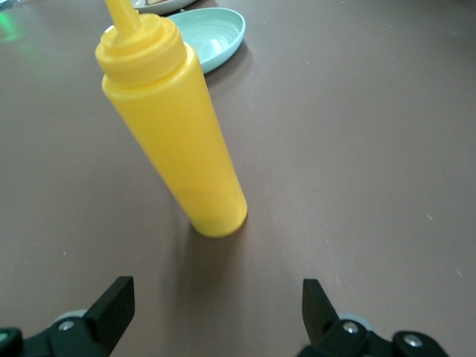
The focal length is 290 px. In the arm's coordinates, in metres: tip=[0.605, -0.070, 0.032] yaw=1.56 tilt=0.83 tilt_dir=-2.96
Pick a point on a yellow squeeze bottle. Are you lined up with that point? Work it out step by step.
Yellow squeeze bottle: pixel (175, 140)
Where the gripper would land if lowered straight down: (234, 302)
Gap right in the picture ≈ -0.006 m
Gap up in the picture ≈ 0.047 m
Picture right, in the arm's axes = (cos(yaw), sin(yaw)) = (cos(1.56), sin(1.56)) = (0.011, 1.000)
Picture up, in the arm's axes = (-sin(yaw), cos(yaw)) = (-1.000, 0.011)
Move = gap right × picture right + gap up × picture up = -0.006 × (0.011, 1.000) + 0.047 × (-1.000, 0.011) = (-0.047, -0.005) m
Goal = tip + move = (0.605, -0.070) + (-0.047, -0.005) = (0.558, -0.075) m
Length of the move = √((-0.047)² + (-0.005)²) = 0.047 m
Lined up (within 0.02 m)? 0.047 ≥ 0.02, so no
